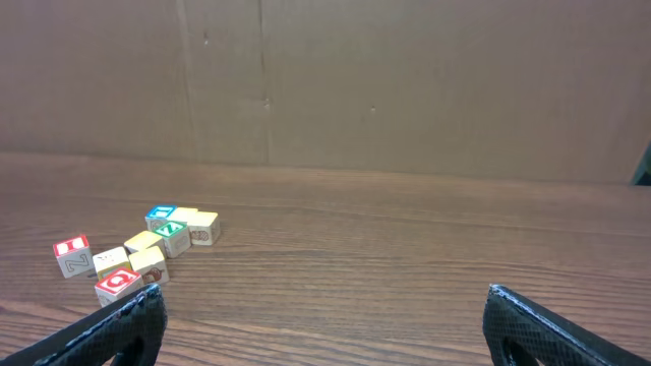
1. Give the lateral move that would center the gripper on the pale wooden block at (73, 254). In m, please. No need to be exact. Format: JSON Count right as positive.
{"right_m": -0.27}
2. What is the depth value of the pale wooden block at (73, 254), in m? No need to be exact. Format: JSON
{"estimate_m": 0.36}
